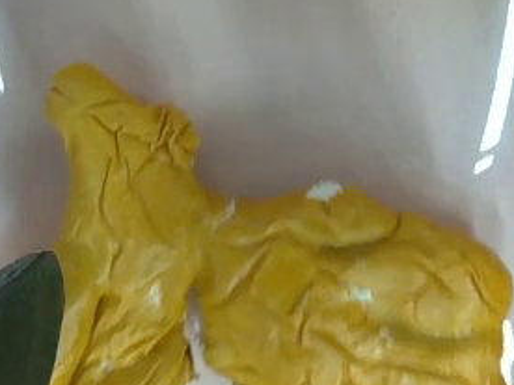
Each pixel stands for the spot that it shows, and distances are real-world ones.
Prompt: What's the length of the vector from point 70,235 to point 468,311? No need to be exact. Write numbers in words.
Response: Eighty-six millimetres

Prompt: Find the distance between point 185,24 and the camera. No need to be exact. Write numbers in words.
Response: One hundred sixty-six millimetres

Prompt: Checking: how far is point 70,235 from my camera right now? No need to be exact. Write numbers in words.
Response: One hundred sixty-eight millimetres

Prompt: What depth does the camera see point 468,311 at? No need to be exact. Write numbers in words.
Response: One hundred seventy-four millimetres

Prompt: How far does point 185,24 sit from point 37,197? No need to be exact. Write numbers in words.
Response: Fifty-one millimetres

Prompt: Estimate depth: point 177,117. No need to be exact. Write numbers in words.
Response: One hundred sixty-five millimetres

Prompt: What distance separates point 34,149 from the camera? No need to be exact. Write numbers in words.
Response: One hundred seventy-six millimetres

